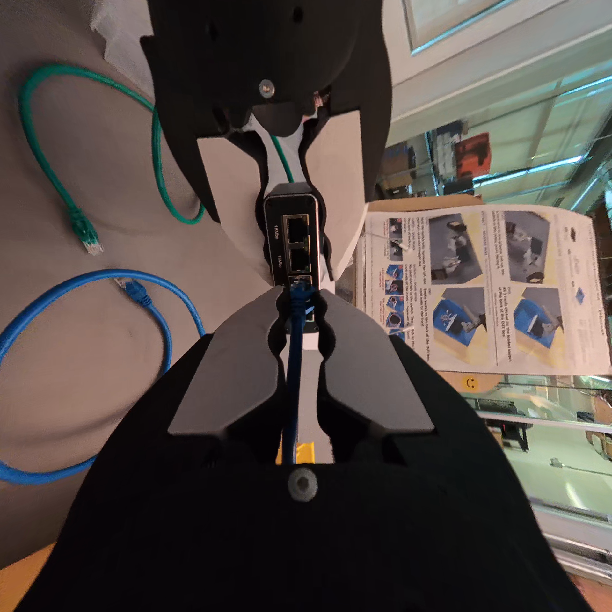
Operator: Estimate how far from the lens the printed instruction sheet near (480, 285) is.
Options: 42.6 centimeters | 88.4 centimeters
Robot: 42.6 centimeters
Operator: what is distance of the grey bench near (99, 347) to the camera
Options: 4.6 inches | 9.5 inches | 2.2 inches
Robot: 9.5 inches
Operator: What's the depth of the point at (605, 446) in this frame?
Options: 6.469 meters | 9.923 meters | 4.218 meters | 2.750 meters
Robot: 4.218 meters
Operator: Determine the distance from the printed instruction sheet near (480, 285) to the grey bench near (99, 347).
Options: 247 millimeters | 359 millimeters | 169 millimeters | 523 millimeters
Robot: 523 millimeters
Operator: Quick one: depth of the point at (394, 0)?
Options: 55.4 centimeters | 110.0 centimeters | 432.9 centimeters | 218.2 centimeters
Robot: 218.2 centimeters
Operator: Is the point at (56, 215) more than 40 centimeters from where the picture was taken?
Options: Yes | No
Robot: No
